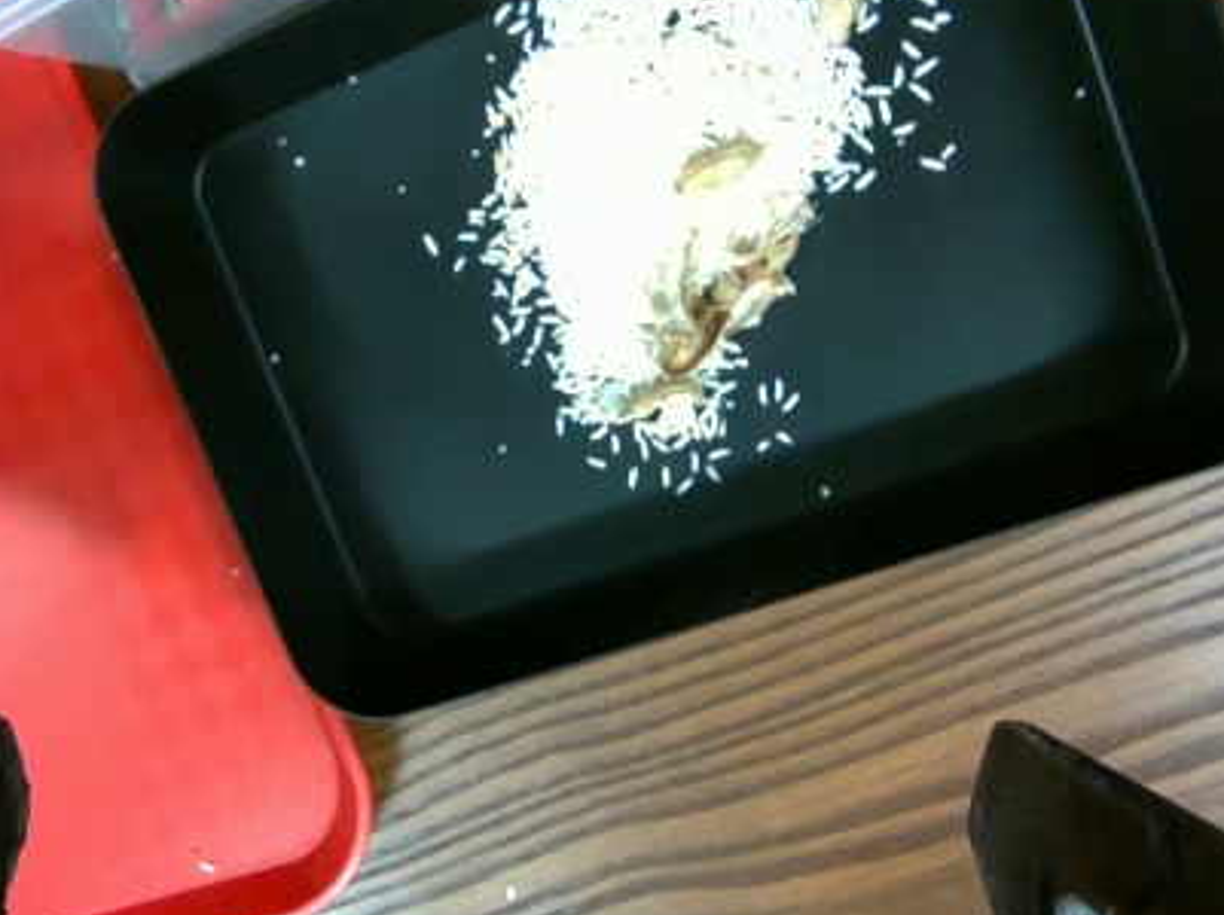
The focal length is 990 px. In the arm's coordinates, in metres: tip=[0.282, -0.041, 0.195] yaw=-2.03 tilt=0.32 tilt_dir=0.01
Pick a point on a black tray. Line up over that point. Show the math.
Black tray: at (1045, 333)
Going straight down, the gripper lands at: (602, 425)
Offset right in the picture ≈ 0.120 m
Offset up in the picture ≈ 0.028 m
Picture right, in the arm's axes = (cos(yaw), sin(yaw)) = (cos(-2.03), sin(-2.03)) = (-0.443, -0.896)
Picture up, in the arm's axes = (-sin(yaw), cos(yaw)) = (0.896, -0.443)
Move = offset right · picture right + offset up · picture up = 0.120 · (-0.443, -0.896) + 0.028 · (0.896, -0.443) = (-0.028, -0.120) m
Goal = tip + move = (0.282, -0.041) + (-0.028, -0.120) = (0.254, -0.161) m
Length of the move = √((-0.028)² + (-0.120)²) = 0.123 m
Lined up before moving (within 0.02 m)? 0.123 ≥ 0.02, so no
